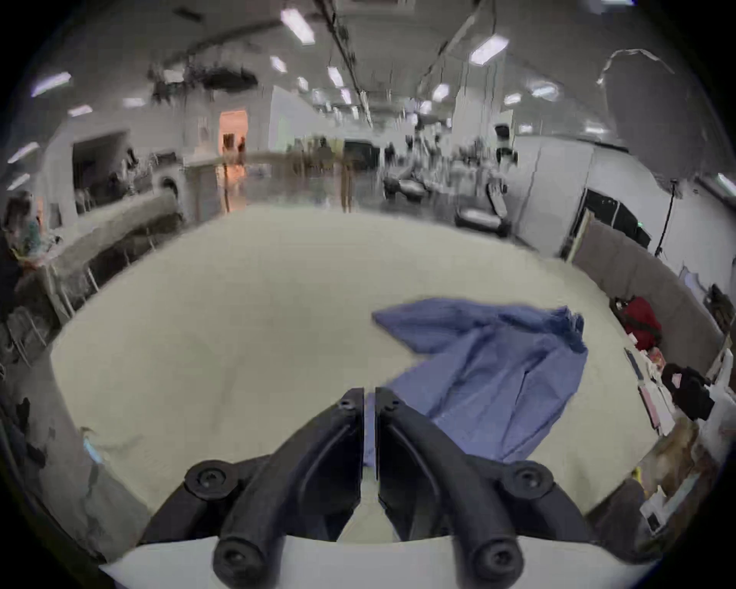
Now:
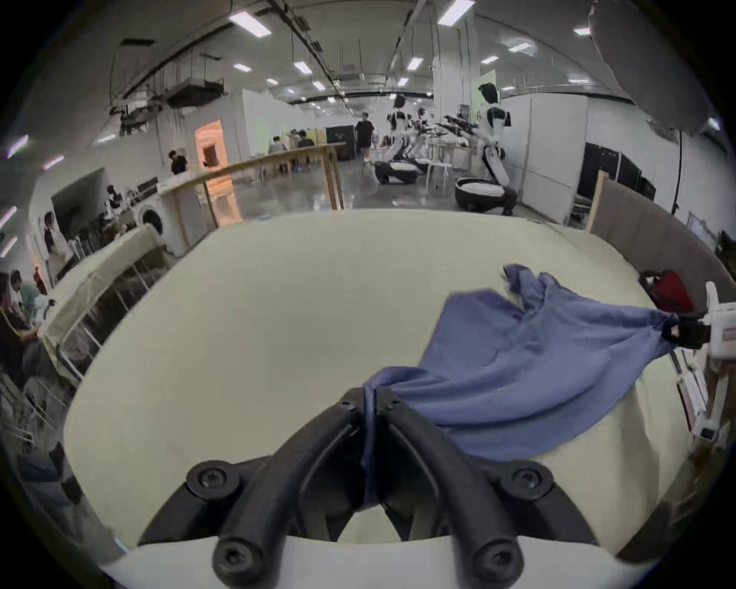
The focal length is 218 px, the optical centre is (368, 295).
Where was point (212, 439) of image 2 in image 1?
[242, 341]
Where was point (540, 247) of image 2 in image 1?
[521, 264]
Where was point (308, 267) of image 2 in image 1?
[331, 243]
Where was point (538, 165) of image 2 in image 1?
[537, 203]
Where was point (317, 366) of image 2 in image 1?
[340, 301]
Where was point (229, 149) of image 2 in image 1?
[249, 141]
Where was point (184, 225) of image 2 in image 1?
[199, 200]
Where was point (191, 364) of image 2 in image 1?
[224, 291]
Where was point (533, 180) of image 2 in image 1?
[531, 216]
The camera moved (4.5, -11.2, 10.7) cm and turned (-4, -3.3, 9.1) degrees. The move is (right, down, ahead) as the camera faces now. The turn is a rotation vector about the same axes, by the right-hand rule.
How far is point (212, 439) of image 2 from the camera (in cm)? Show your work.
Same point in image 1: (242, 341)
Lens distortion: too large to triangulate
Estimated depth ≈ 19.7 cm
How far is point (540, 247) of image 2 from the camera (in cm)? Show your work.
Same point in image 1: (521, 264)
Lens distortion: too large to triangulate
Estimated depth ≈ 58.2 cm
